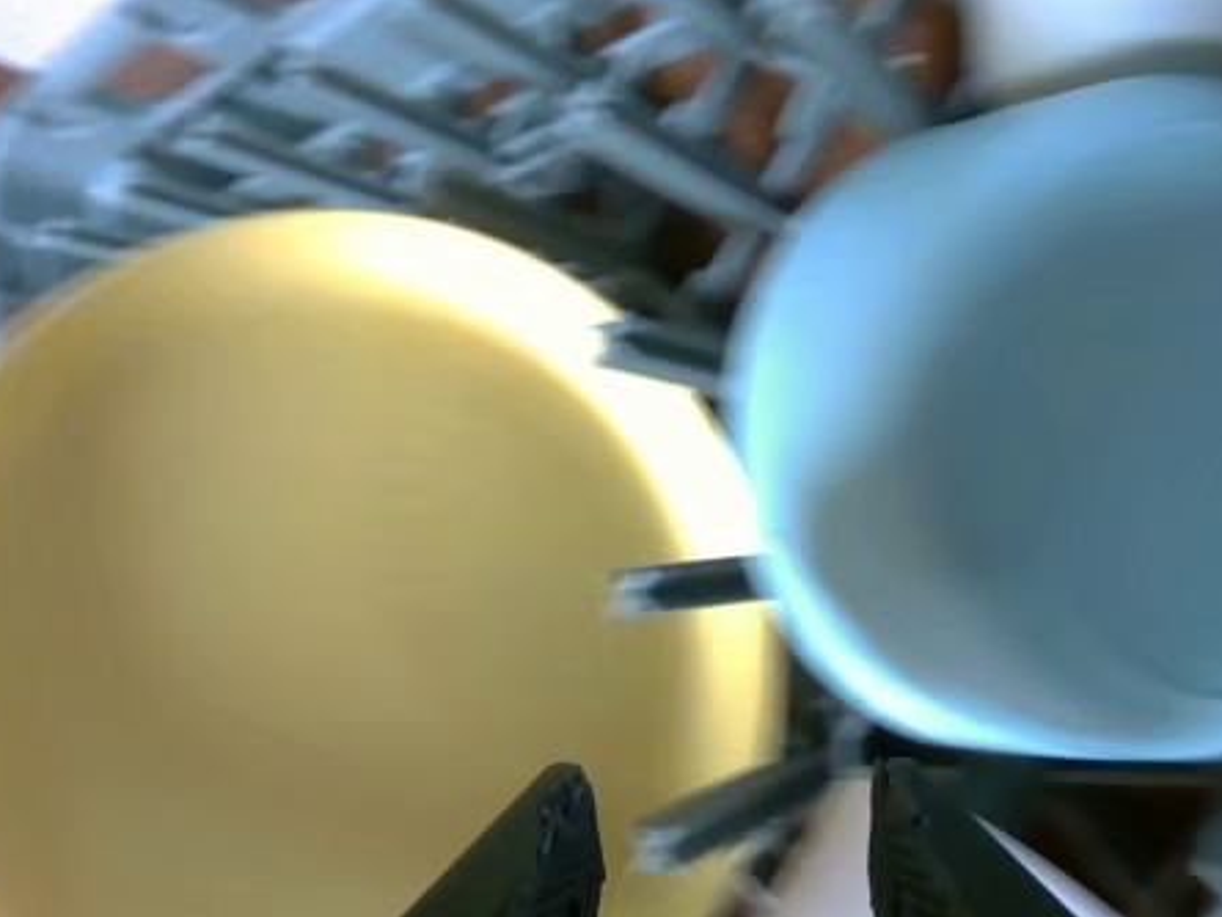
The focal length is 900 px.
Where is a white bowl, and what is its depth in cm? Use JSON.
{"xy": [1107, 389], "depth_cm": 12.0}
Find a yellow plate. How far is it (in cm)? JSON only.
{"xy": [232, 645], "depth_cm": 18.0}
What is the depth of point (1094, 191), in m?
0.12
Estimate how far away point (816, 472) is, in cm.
13.4
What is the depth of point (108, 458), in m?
0.16
